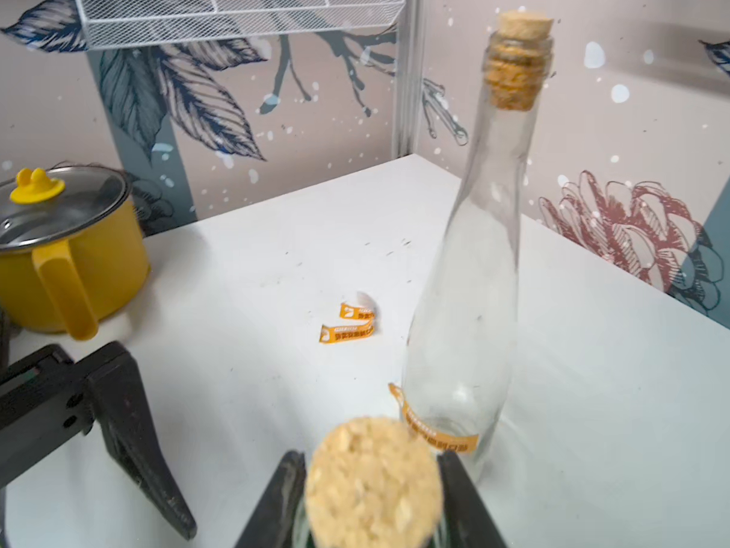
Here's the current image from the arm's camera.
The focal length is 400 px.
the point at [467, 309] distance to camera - 235 mm.
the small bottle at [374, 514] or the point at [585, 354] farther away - The point at [585, 354].
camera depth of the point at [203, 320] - 492 mm.
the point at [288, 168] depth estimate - 774 mm.
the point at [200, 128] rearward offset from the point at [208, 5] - 123 mm.
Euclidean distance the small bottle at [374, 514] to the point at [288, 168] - 762 mm.
